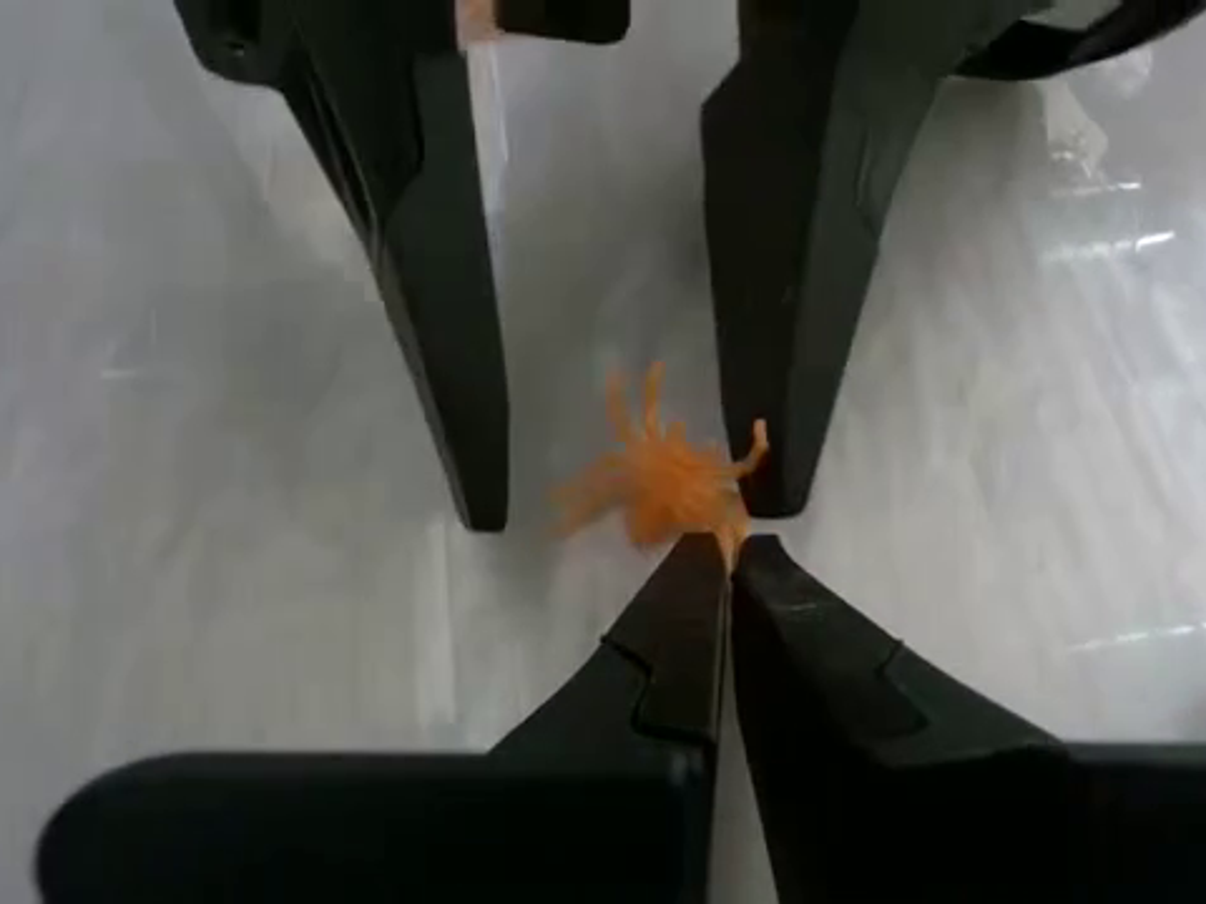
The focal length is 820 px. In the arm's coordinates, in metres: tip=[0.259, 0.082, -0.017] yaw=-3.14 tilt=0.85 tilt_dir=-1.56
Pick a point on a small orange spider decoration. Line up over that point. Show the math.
Small orange spider decoration: pixel (662, 478)
Where the gripper would land: (742, 587)
Error right in the image: about -0.011 m
Error up in the image: about 0.013 m
Image right, in the arm's axes = (cos(yaw), sin(yaw)) = (cos(-3.14), sin(-3.14)) = (-1.000, -0.002)
Image up, in the arm's axes = (-sin(yaw), cos(yaw)) = (0.002, -1.000)
Move = error right * image right + error up * image up = -0.011 * (-1.000, -0.002) + 0.013 * (0.002, -1.000) = (0.011, -0.013) m
Goal = tip + move = (0.259, 0.082) + (0.011, -0.013) = (0.270, 0.069) m
Distance to move = sqrt(0.011^2 + (-0.013)^2) = 0.017 m
Lined up before the move (within 0.02 m)? 0.017 < 0.02, so yes
